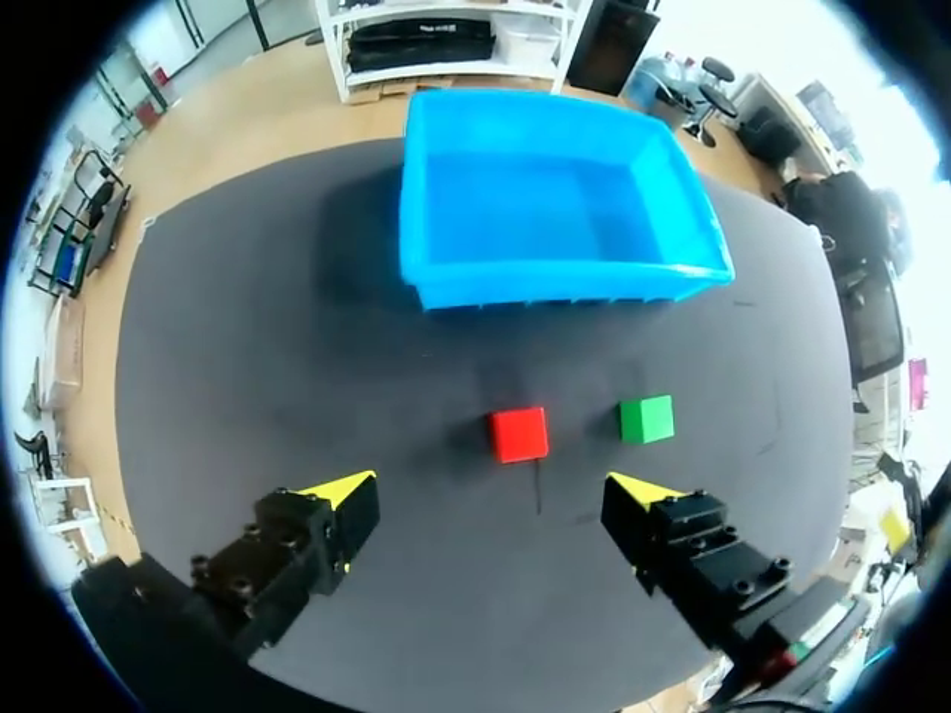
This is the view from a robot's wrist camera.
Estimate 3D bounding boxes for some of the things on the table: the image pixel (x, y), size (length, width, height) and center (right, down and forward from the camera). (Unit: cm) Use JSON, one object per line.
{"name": "green cube", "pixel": [651, 419], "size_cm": [3.2, 3.1, 3.0], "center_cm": [12.2, 4.5, 19.8]}
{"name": "blue plastic bin", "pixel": [508, 196], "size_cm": [22.9, 17.2, 7.3], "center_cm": [6.8, -12.4, 20.3]}

